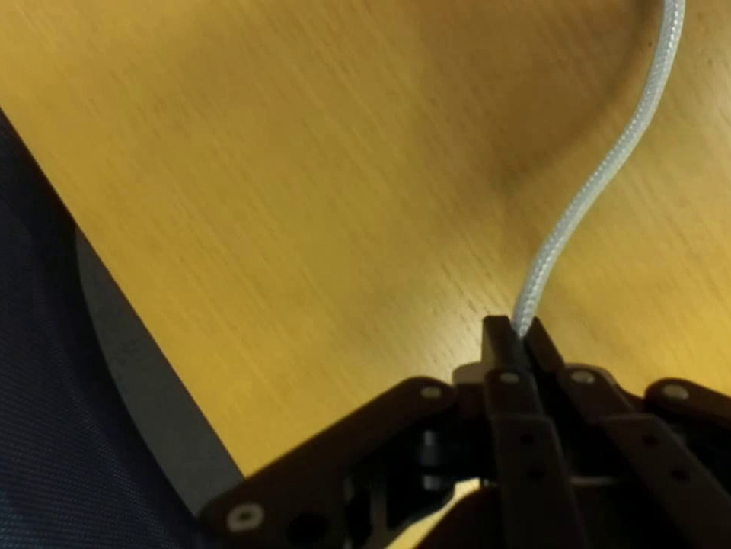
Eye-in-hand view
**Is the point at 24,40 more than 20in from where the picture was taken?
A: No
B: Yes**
A

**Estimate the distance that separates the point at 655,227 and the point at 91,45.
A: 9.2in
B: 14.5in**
A

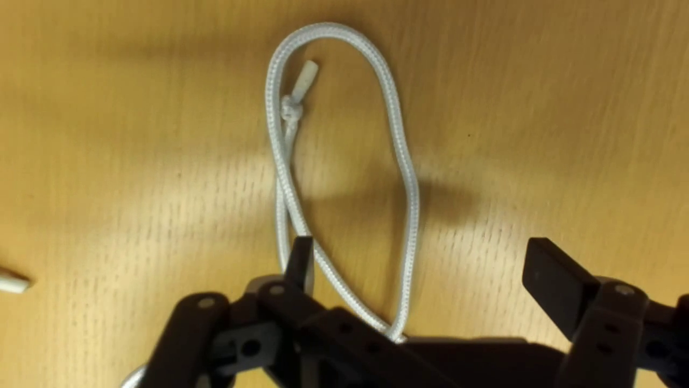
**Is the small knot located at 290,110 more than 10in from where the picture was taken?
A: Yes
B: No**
B

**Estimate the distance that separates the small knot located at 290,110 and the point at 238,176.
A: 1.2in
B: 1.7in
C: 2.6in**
B

